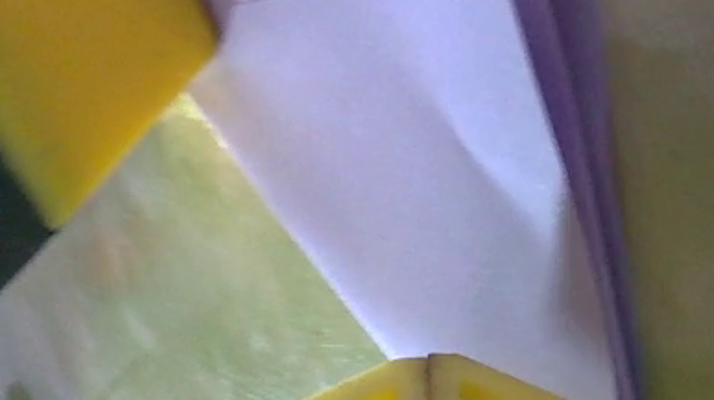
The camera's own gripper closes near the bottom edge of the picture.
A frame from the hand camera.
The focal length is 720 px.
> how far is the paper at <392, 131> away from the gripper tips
3.5 cm
